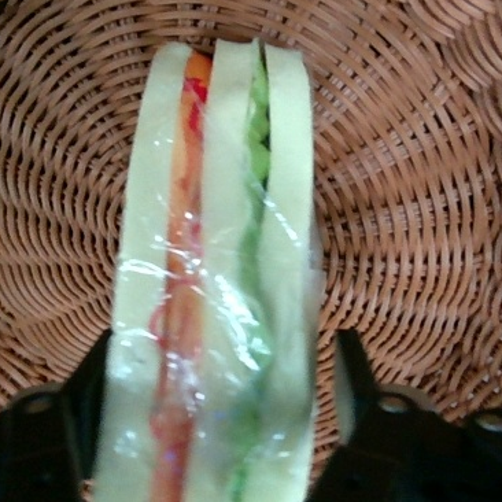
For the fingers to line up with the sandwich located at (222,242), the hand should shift 0.1 cm left.
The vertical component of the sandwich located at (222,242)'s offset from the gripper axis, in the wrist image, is 4.1 cm up.
